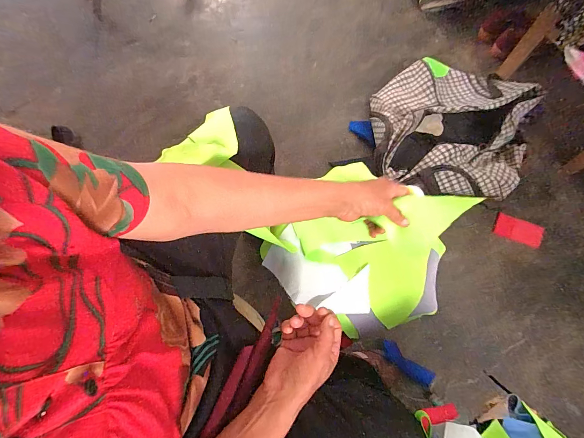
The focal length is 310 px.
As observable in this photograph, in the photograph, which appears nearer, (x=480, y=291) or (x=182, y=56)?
(x=480, y=291)

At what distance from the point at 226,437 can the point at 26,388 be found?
23.5 centimetres

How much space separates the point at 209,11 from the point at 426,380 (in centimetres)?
148.1

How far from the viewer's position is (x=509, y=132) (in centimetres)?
89.0

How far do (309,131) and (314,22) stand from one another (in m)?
0.556

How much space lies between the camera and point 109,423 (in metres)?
0.231

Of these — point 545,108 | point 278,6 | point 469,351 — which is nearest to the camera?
point 469,351

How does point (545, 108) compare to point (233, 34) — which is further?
point (233, 34)

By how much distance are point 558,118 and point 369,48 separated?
655 millimetres

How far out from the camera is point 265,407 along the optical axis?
34.8 cm

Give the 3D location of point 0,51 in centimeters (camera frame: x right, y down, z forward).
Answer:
(-117.1, -67.3, 122.5)

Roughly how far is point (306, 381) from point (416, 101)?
0.932m

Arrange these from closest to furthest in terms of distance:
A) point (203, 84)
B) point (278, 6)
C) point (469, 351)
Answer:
point (469, 351), point (203, 84), point (278, 6)

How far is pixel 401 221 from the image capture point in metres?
0.444

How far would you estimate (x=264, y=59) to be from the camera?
3.861 feet

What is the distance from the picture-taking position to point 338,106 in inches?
42.09

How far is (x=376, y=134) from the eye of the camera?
36.22 inches

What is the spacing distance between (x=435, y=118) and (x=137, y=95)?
3.431 ft

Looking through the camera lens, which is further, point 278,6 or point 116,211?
point 278,6

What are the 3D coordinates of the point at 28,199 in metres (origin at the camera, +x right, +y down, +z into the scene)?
(-0.176, -0.013, 0.204)

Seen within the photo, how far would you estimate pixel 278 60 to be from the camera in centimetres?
117.4

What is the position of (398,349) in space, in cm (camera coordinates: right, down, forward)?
(27.7, 34.1, 79.9)

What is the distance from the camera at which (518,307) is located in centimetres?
85.4
